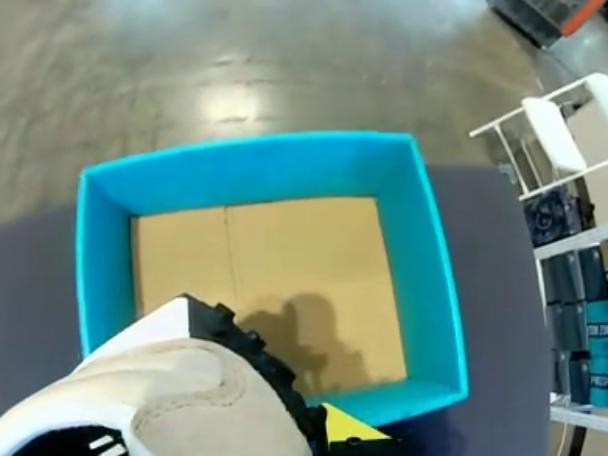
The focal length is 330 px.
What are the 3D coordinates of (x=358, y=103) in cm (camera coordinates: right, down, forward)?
(26.7, -62.8, 154.0)

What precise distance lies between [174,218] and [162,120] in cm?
116.5

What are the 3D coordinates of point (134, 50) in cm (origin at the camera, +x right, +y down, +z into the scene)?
(-94.6, -107.2, 151.1)

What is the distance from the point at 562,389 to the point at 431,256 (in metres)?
1.408

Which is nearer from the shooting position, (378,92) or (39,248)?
(39,248)

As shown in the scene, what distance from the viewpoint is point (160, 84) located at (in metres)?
1.439

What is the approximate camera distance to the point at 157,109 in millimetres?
1387

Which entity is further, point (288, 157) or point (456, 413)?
point (456, 413)

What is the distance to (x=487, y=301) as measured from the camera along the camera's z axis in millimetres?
464

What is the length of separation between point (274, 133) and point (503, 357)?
49.11 inches

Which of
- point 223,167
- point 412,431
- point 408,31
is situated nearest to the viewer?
point 223,167

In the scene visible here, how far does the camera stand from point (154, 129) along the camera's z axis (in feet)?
4.422

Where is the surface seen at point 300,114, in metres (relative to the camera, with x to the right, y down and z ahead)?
(-0.013, -0.533, 1.467)

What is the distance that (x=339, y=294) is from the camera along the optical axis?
42.7 centimetres

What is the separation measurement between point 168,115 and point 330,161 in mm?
1277

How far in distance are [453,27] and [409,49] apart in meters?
0.691

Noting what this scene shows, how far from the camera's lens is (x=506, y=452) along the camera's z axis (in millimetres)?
386

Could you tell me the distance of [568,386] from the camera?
0.978m

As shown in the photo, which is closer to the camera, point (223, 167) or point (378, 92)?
point (223, 167)

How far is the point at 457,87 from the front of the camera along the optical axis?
172.8cm

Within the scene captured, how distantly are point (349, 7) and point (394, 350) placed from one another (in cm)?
222.4

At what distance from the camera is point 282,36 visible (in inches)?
64.88

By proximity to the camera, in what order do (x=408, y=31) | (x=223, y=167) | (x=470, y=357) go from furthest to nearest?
(x=408, y=31) → (x=470, y=357) → (x=223, y=167)
